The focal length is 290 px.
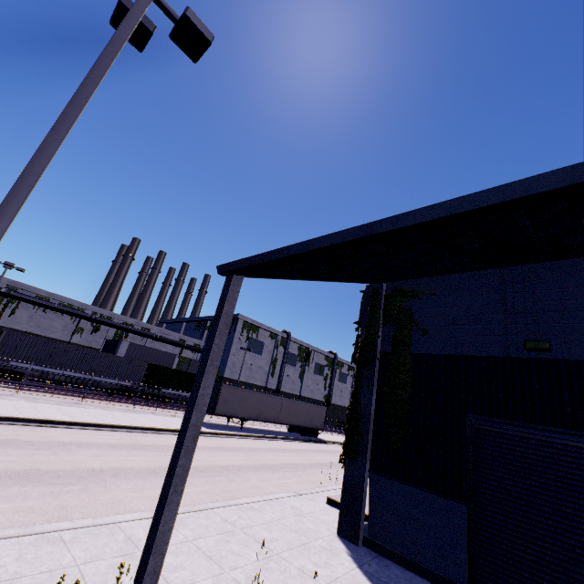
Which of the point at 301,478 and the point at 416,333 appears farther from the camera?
the point at 301,478

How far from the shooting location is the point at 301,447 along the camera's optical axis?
2534cm

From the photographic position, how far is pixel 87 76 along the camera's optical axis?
178 inches

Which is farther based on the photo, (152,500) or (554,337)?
(152,500)

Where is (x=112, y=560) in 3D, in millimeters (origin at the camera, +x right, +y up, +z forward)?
(-3113, -4666, 5070)

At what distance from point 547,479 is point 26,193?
1064 cm

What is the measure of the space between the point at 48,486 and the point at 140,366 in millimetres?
26142

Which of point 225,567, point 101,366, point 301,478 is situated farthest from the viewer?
point 101,366

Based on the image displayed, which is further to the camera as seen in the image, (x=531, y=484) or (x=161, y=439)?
(x=161, y=439)

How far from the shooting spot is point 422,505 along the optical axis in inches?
286

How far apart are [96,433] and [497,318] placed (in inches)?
716

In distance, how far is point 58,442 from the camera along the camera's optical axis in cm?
1215

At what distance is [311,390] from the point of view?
64500 mm

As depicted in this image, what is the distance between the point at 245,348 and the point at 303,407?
2236 centimetres

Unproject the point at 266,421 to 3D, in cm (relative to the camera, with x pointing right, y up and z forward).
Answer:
(-247, -1269, 2869)

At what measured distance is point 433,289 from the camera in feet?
30.2

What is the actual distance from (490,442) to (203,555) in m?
6.85

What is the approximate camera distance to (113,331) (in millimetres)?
45750

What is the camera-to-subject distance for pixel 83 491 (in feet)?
26.6

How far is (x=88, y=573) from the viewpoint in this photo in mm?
4648

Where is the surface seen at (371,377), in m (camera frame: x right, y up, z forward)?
(2.53, -2.70, 9.23)

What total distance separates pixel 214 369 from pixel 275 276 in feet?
7.90

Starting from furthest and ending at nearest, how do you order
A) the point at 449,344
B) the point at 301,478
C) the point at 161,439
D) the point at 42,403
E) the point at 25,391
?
the point at 25,391 > the point at 42,403 > the point at 161,439 > the point at 301,478 > the point at 449,344
